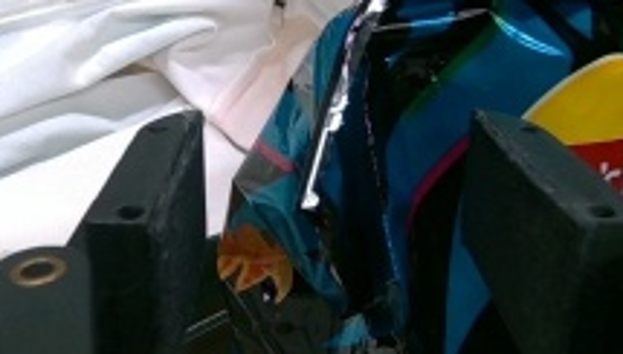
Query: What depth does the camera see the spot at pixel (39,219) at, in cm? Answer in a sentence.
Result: The spot at pixel (39,219) is at a depth of 29.6 centimeters.
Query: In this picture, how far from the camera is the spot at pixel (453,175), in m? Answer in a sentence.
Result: From the lens, the spot at pixel (453,175) is about 0.108 meters away.
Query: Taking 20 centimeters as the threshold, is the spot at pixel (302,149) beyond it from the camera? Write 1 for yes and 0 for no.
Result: 0
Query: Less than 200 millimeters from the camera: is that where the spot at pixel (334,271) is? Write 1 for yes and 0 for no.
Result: 1
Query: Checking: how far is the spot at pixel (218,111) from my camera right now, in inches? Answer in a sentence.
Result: The spot at pixel (218,111) is at a depth of 14.3 inches.
